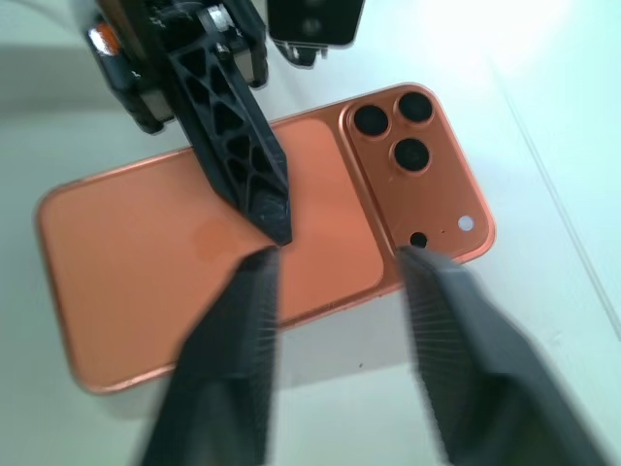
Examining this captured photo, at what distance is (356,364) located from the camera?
6.36 inches

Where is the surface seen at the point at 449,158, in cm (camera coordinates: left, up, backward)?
(-5.6, 2.9, -14.9)

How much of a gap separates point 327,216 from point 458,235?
50 mm

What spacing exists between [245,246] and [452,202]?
0.080m

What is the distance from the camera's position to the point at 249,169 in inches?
5.11

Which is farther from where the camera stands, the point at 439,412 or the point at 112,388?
the point at 112,388

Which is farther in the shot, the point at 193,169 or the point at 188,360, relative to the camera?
the point at 193,169

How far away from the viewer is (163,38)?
0.133 metres

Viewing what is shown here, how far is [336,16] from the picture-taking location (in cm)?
16.3

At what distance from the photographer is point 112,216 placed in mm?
128

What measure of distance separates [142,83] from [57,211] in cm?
5.2

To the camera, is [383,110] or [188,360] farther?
[383,110]

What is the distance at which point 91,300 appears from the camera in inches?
4.74

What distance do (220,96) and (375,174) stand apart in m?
0.062

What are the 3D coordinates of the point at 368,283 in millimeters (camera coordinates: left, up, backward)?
(-22, -18, -136)

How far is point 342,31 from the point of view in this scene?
0.168 metres

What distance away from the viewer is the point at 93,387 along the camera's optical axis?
114 mm

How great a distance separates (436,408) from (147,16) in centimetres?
12.8

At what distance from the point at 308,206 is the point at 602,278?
0.584ft

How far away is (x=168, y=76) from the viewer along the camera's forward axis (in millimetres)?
129

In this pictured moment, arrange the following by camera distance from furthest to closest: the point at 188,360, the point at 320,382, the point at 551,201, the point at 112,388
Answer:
1. the point at 551,201
2. the point at 320,382
3. the point at 112,388
4. the point at 188,360

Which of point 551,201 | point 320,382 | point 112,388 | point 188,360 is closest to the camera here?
point 188,360

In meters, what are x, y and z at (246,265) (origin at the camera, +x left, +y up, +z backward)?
(0.013, -0.007, -0.082)
